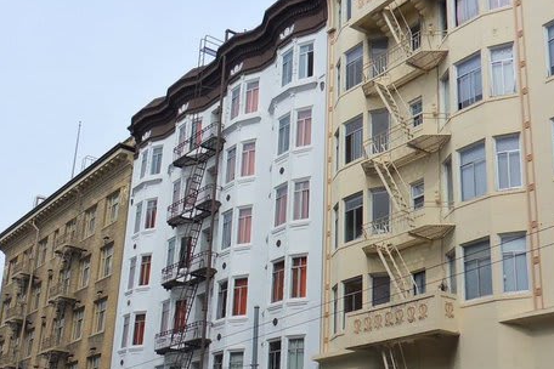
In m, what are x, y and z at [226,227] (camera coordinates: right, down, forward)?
(-2.43, 2.09, 39.51)

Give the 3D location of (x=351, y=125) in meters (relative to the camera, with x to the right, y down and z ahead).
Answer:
(3.08, -2.42, 33.58)

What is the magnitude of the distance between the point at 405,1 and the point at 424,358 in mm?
13479

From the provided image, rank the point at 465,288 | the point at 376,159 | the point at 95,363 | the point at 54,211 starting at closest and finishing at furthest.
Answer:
the point at 465,288 → the point at 376,159 → the point at 95,363 → the point at 54,211

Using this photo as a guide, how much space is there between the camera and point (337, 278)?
31.6m

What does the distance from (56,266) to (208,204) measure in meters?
21.7

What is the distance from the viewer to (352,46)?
113ft

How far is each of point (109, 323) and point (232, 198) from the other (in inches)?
525

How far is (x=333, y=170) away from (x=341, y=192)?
1841mm

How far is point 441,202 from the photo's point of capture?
91.4ft

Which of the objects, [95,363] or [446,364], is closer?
[446,364]

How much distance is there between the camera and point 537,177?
24.7 meters

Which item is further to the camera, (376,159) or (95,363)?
(95,363)

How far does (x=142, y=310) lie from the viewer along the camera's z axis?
44.3 metres

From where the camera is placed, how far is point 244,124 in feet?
133

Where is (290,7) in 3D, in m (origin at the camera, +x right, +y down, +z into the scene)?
(0.67, -8.39, 38.93)

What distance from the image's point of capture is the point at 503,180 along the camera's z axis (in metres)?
25.6

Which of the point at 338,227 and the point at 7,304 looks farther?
the point at 7,304

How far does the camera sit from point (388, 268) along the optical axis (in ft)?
92.6

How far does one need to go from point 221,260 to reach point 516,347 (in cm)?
1816

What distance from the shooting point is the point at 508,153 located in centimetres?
2584

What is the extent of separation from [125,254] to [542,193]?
29.2m

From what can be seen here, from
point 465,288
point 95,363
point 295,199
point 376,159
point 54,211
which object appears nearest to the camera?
point 465,288
